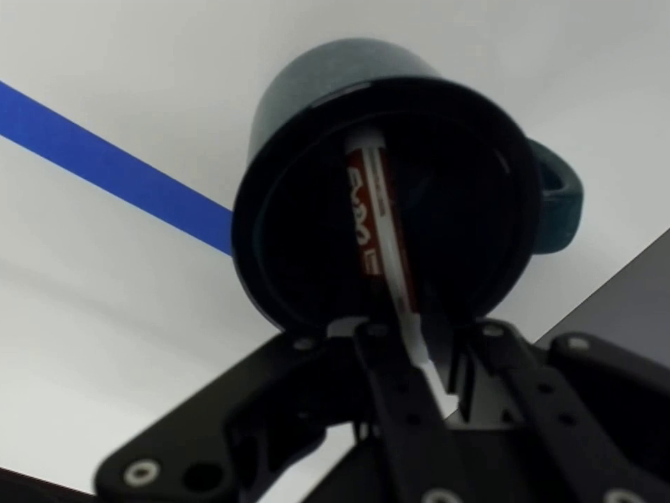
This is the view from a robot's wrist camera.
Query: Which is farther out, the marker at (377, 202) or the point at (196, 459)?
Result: marker at (377, 202)
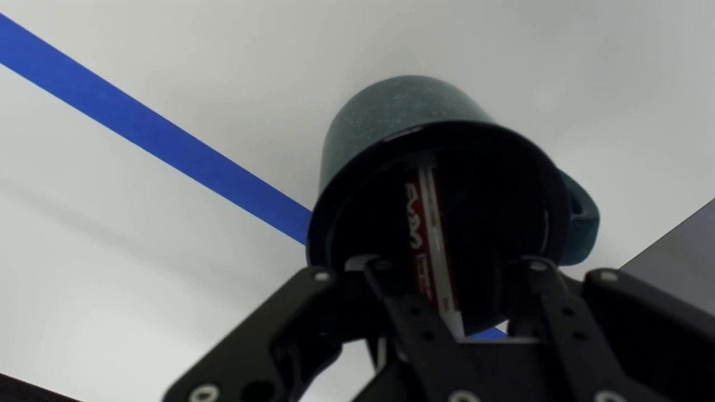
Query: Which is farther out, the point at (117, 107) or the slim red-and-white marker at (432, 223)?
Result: point at (117, 107)
